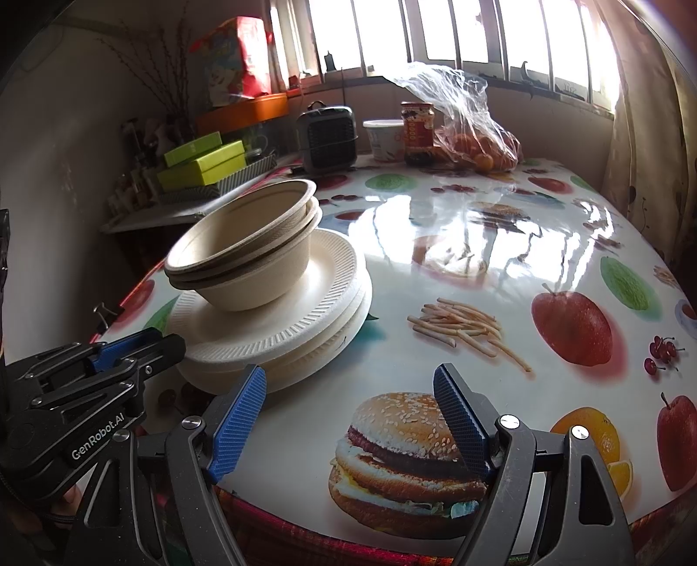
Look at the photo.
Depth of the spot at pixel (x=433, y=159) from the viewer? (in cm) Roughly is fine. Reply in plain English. From the viewpoint of this photo, the spot at pixel (x=433, y=159) is 47cm away.
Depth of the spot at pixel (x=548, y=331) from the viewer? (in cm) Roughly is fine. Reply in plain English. From the viewpoint of this photo, the spot at pixel (x=548, y=331) is 16cm away.
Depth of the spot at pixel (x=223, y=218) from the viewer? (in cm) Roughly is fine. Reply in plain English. From the viewpoint of this photo, the spot at pixel (x=223, y=218) is 23cm away.
